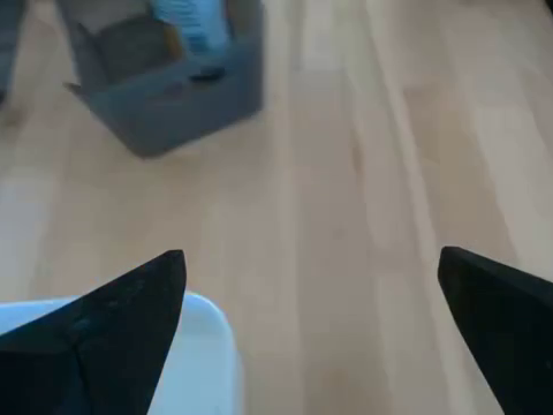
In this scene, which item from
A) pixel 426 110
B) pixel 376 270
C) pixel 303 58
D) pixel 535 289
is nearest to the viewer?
pixel 535 289

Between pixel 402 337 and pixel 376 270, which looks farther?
pixel 376 270

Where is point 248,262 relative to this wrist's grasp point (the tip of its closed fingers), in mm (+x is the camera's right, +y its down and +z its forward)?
(-29, 19, 147)

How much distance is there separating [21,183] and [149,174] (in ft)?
0.353

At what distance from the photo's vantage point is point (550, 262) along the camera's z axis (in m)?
0.240

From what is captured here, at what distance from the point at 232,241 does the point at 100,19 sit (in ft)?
0.907

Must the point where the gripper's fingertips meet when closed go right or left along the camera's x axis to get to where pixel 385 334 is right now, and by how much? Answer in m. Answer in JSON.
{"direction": "right", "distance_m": 0.057}

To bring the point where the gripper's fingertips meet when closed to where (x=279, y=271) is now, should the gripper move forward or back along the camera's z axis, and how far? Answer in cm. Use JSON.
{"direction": "forward", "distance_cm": 14.2}

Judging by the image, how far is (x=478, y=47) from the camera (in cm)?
32.8

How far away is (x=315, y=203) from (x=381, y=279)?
0.070 m

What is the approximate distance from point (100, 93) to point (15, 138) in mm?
153

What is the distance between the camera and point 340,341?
0.228 metres

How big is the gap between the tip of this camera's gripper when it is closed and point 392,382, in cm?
14.6

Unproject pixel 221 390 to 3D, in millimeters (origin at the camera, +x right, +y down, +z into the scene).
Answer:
(-32, 107, 218)

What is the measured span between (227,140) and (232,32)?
85mm

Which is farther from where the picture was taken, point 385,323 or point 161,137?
point 161,137

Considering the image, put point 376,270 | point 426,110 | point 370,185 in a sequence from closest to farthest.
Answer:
point 376,270
point 370,185
point 426,110

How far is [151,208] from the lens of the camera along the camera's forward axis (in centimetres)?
28.1

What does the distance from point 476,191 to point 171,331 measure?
24.5 cm

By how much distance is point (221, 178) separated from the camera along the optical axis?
0.946 ft

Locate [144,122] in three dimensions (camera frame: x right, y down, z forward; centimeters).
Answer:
(-9.3, -6.0, 26.3)

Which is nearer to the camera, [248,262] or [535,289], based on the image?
[535,289]

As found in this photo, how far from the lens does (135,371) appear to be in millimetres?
74

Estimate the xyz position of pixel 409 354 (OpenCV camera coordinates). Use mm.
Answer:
(79, 87, 222)

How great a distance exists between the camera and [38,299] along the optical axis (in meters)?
0.255

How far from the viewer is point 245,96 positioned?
286 mm

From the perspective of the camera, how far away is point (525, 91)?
0.992 ft
